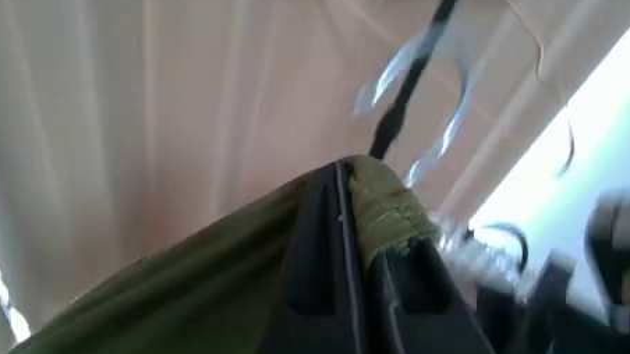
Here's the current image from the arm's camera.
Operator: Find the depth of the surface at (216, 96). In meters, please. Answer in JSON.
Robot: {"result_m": 0.73}
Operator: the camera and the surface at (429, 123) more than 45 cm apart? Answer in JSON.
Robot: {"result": true}
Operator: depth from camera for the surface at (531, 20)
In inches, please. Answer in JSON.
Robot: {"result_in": 37}
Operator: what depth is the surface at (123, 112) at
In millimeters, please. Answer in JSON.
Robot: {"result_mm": 717}
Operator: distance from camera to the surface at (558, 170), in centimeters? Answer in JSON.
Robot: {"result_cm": 136}
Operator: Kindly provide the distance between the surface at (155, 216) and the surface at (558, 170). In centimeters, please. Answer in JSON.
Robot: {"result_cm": 115}
